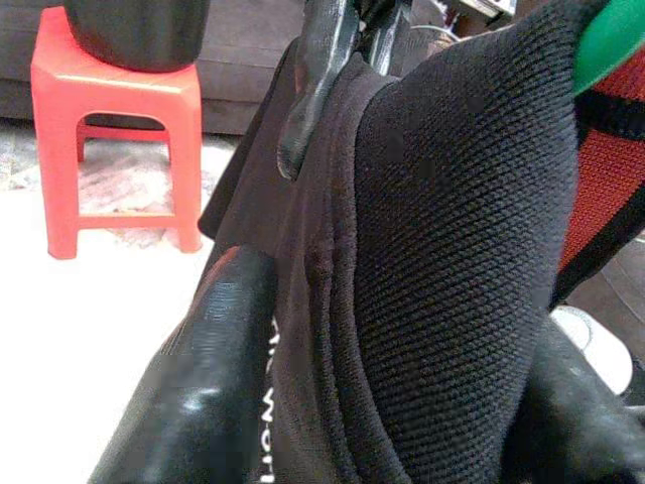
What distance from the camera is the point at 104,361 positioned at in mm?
781

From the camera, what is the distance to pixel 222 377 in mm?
58

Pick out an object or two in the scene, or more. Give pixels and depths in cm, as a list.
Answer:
- knit cloth (443, 233): 5.7 cm

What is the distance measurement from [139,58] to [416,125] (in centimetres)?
79.2

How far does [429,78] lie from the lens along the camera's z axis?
6.5cm

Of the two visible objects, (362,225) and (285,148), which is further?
(285,148)

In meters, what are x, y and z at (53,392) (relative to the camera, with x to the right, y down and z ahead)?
(-0.481, 0.267, 0.715)

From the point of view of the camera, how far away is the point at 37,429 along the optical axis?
673 millimetres

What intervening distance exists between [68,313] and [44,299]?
0.052 meters

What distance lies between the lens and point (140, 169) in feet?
3.596

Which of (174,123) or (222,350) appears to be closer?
(222,350)

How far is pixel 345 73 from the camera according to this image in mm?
146

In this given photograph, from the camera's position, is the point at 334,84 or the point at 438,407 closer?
the point at 438,407

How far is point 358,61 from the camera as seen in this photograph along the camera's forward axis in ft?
0.491

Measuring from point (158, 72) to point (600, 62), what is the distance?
32.63 inches

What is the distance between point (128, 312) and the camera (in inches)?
33.71

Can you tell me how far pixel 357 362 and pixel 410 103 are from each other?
4.2cm

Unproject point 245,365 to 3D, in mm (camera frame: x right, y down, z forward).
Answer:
(-12, 19, 62)
